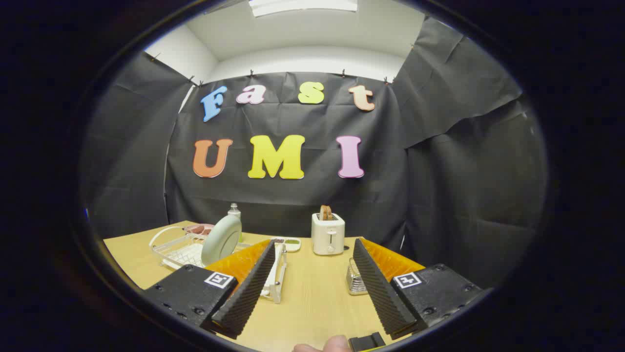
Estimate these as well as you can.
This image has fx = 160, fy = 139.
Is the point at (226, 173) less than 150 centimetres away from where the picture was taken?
Yes.
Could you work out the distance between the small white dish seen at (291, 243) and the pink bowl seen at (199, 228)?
Around 51.6 centimetres.
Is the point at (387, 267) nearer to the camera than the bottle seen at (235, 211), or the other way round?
The point at (387, 267).
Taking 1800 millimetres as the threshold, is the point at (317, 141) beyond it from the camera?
No.
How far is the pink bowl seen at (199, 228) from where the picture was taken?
Around 62.4 centimetres.
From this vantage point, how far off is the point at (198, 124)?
Around 87.5 centimetres.
